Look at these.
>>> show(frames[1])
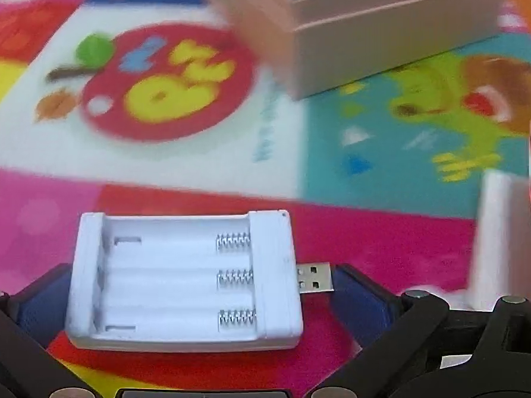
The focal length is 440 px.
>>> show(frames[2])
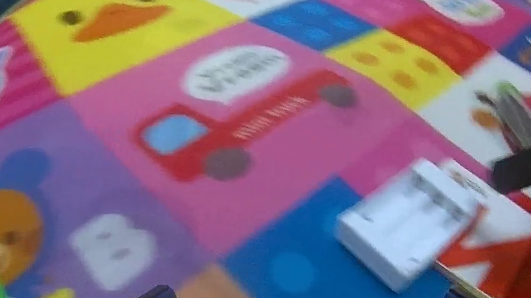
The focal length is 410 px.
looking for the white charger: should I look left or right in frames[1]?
Left.

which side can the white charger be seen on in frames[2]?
Right.

